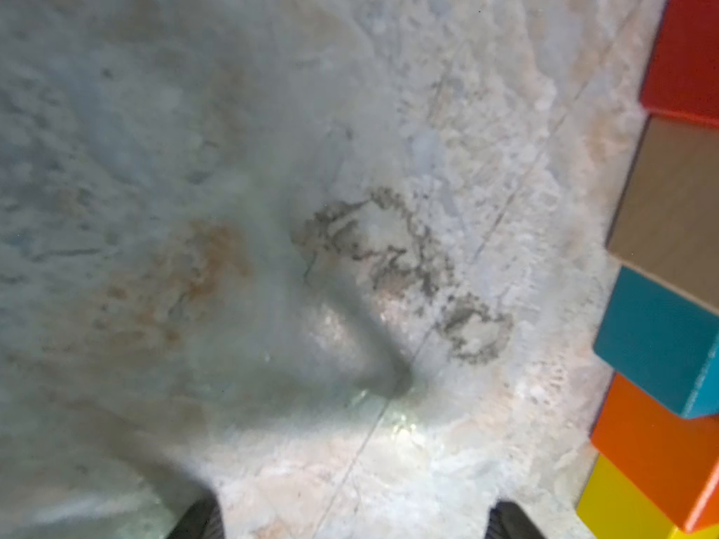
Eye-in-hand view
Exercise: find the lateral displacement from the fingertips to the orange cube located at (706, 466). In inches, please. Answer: 3.1 in to the right.
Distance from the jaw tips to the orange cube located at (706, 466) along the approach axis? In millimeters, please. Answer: 10 mm.
